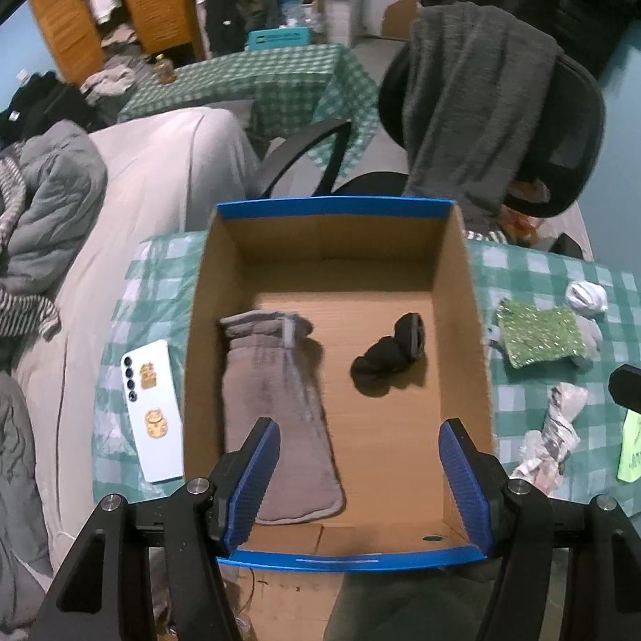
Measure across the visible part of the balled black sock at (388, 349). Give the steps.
Physical size ≈ 4.0 cm
Opposite edges: (379, 339), (407, 369)
Apparent size = sqrt((407 - 379)^2 + (369 - 339)^2) = 41 px
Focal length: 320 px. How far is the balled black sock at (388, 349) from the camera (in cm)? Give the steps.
Depth = focal length * physical size / apparent size = 320 * 4.0 / 41 = 31.2 cm
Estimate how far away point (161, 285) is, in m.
0.355
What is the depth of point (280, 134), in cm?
130.3
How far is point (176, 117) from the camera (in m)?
0.798
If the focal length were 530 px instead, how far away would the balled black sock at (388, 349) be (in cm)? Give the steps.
Depth = focal length * physical size / apparent size = 530 * 4.0 / 41 = 51.7 cm
